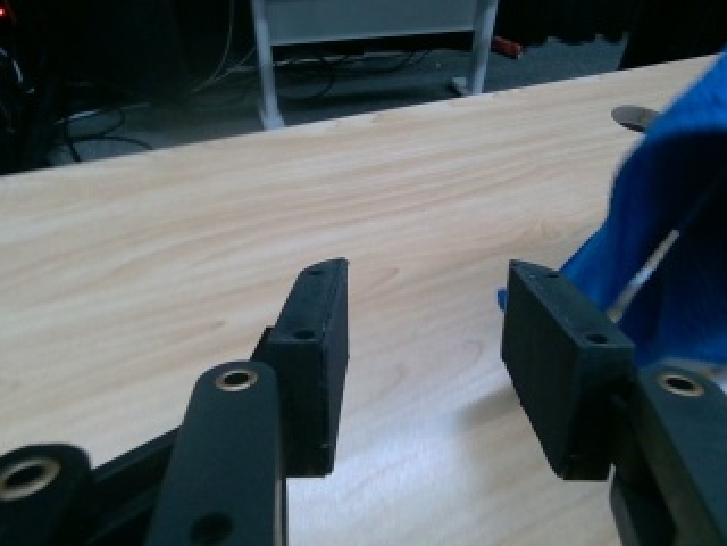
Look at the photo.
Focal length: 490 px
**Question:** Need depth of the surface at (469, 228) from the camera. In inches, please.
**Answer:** Approximately 12.2 in

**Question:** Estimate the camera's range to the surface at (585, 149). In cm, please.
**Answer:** Approximately 37.9 cm

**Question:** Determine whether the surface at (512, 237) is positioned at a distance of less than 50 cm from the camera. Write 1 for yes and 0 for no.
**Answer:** 1

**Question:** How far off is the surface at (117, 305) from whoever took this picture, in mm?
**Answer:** Approximately 261 mm

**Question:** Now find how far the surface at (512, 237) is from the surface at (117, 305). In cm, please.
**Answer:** Approximately 22.9 cm

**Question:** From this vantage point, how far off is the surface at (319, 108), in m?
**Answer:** Approximately 1.692 m

